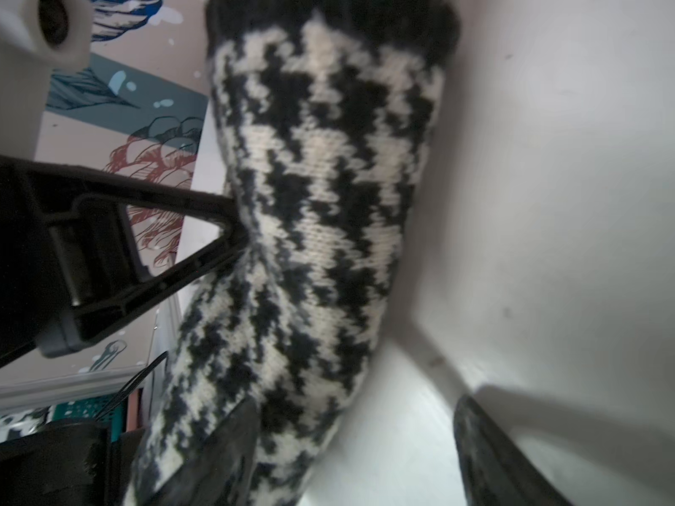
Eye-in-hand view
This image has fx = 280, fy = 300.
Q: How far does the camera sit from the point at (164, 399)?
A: 13.7cm
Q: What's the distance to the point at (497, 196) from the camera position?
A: 8.3cm
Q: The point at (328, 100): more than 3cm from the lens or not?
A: Yes
